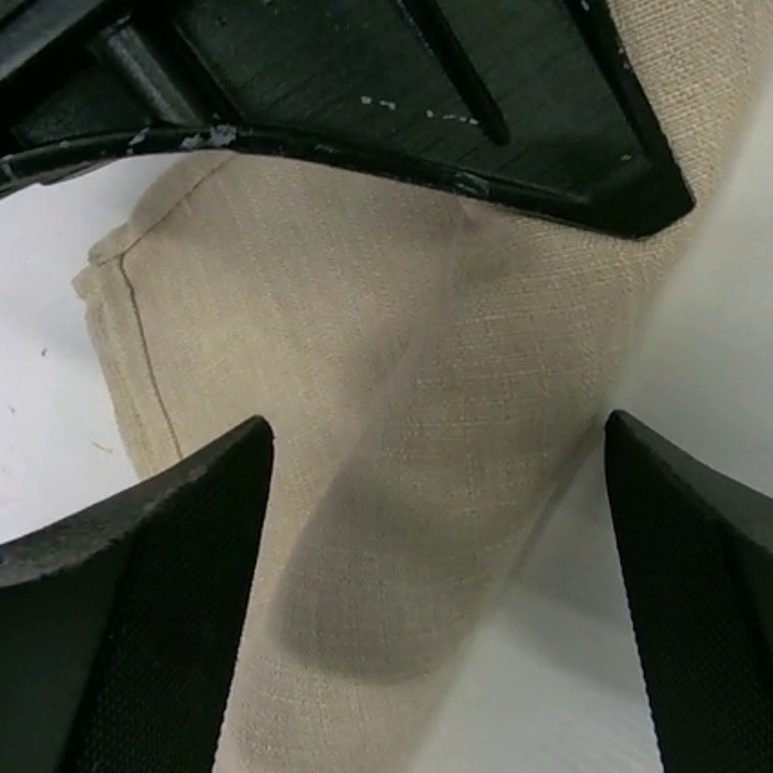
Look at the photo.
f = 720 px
<question>side-to-side offset of the cloth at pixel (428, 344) from fingertips
(in cm)</question>
<answer>The left/right displacement of the cloth relative to the tool tip is 0.1 cm left.</answer>
<question>How far in front of the end effector tip, along its axis, is the cloth (cm)?</question>
<answer>The forward distance from the fingertips along the approach axis to the cloth is 1.5 cm.</answer>
